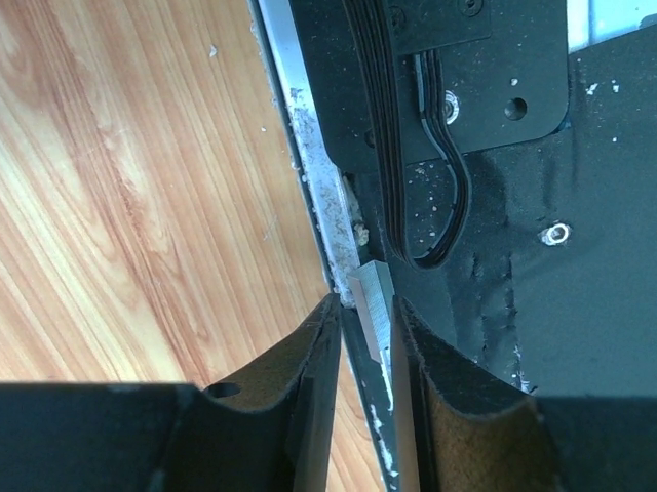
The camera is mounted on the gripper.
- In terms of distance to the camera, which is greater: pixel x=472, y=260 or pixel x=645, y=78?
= pixel x=472, y=260
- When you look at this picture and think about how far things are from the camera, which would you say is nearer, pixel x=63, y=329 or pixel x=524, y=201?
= pixel x=524, y=201
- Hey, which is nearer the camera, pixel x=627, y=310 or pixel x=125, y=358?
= pixel x=627, y=310
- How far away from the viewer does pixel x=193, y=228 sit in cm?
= 16
